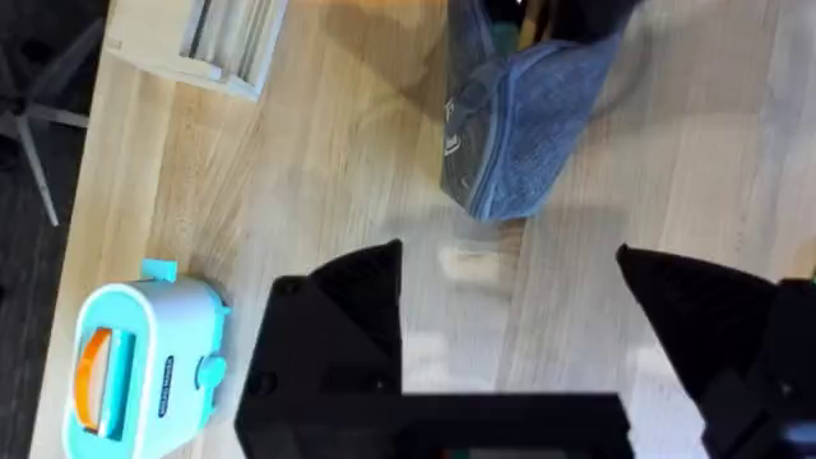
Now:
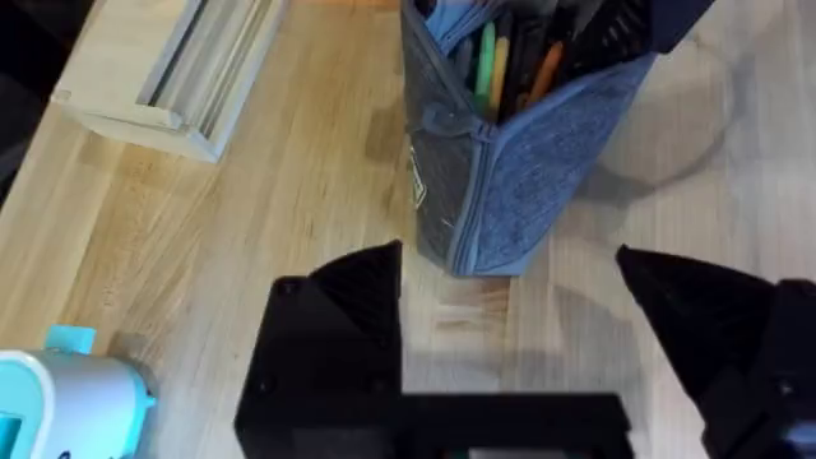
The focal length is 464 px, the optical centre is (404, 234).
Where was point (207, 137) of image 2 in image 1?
[246, 79]
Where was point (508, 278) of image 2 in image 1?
[523, 219]
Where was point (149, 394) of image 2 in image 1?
[225, 305]
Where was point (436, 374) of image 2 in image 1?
[455, 298]
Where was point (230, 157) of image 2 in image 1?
[269, 95]
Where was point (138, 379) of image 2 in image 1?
[214, 295]
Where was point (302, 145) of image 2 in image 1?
[334, 82]
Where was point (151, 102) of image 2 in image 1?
[192, 52]
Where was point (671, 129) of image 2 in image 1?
[710, 60]
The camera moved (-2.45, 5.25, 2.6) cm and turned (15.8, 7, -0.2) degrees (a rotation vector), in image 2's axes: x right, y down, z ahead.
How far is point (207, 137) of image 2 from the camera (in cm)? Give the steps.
In image 1: (246, 79)
Lens distortion: small
With the camera's turn undone = (246, 79) rotated by (-15.8, -7, 0.2) degrees = (190, 208)
Shift in y = 208 - 137 = 71 px
Pixels from centre = 208 - 234 = -26 px
Depth = (focal length * move down - pixels from centre * move ahead) / shift = (464 * 5.25 - (-26) * 2.6) / 71 = (2436 - (-67.6)) / 71 = 2503.6 / 71 = 35.3 cm
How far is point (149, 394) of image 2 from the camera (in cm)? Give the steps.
In image 1: (225, 305)
Lens distortion: small
With the camera's turn undone = (225, 305) rotated by (-15.8, -7, 0.2) degrees = (136, 454)
Shift in y = 454 - 394 = 60 px
Pixels from centre = 454 - 234 = 220 px
Depth = (focal length * move down - pixels from centre * move ahead) / shift = (464 * 5.25 - 220 * 2.6) / 60 = (2436 - 572) / 60 = 1864 / 60 = 31.1 cm
